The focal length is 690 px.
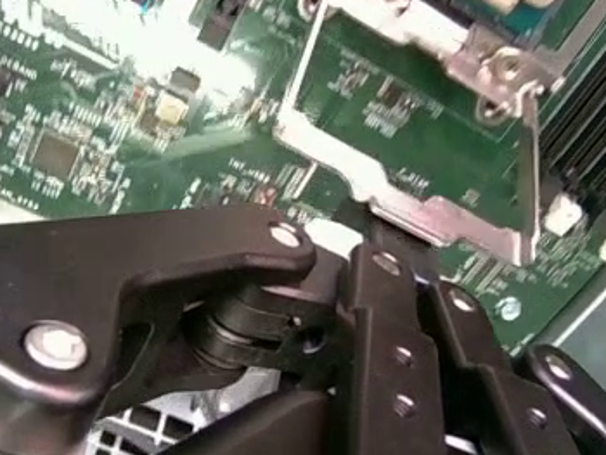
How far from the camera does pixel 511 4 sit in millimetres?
169

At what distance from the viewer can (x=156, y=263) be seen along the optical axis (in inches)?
3.72

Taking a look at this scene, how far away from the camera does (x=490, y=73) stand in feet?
0.589

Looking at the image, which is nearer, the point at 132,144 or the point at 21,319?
the point at 21,319

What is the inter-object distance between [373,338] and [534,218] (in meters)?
0.115

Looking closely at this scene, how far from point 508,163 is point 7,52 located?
0.462 feet

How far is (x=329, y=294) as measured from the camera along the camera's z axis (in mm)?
120

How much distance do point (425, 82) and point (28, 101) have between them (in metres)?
0.109

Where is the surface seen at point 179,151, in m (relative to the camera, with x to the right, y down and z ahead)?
(-0.035, -0.022, 0.198)

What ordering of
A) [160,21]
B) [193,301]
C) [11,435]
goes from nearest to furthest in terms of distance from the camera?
[11,435]
[193,301]
[160,21]

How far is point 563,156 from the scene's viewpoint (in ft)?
0.631

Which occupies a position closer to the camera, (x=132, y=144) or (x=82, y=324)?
(x=82, y=324)

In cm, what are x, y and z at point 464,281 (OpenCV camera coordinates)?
(5.2, 1.7, 21.7)

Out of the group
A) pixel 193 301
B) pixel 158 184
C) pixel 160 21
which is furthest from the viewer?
pixel 158 184

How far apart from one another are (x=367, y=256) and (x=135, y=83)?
96 millimetres

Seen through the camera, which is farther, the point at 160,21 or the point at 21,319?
the point at 160,21

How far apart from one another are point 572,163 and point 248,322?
0.121 metres

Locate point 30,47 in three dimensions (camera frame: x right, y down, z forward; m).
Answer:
(-0.072, -0.047, 0.185)

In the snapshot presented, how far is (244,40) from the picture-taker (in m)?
0.183

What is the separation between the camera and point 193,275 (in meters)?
0.099

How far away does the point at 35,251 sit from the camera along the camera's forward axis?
0.279ft

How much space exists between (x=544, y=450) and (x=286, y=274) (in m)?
0.048

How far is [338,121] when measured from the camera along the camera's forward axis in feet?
0.632
